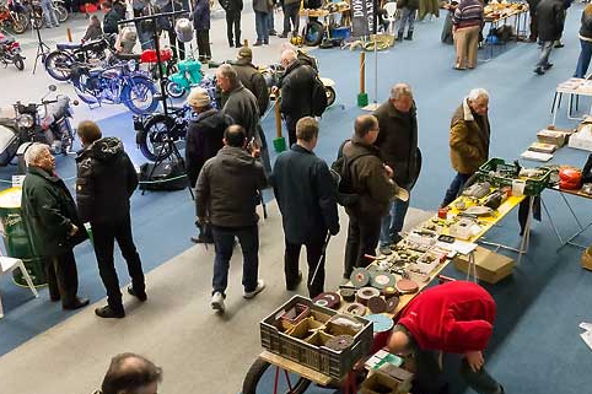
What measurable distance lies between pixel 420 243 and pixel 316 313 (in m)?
1.30

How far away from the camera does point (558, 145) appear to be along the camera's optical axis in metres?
7.53

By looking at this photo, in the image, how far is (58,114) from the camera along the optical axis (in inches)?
318

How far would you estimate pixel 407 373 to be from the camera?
4.00 meters

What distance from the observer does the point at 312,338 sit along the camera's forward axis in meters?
3.48

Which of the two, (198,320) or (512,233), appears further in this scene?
(512,233)

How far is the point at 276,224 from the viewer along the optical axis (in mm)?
6503

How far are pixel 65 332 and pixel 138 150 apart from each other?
4144mm

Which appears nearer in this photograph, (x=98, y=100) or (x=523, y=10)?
(x=98, y=100)

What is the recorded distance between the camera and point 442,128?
8.95 meters

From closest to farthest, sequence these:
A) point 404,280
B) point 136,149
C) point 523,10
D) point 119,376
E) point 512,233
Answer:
point 119,376
point 404,280
point 512,233
point 136,149
point 523,10

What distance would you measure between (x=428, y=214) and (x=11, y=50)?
1009 centimetres

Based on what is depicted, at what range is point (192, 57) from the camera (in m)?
13.3

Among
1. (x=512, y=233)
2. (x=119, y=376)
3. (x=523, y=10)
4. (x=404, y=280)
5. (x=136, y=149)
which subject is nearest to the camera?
(x=119, y=376)

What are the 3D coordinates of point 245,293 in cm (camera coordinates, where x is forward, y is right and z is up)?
(524, -43, -81)

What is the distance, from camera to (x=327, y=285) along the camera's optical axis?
17.6ft

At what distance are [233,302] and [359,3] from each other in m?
4.80

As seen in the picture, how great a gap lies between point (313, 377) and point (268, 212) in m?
3.54

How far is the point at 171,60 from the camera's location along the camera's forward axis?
11386mm

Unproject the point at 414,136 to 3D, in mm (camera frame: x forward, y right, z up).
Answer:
(5481, 1017, 513)

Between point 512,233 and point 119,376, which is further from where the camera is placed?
point 512,233

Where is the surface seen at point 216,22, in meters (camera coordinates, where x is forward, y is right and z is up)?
(18.62, -2.32, 5.07)

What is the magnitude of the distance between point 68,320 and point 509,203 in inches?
147
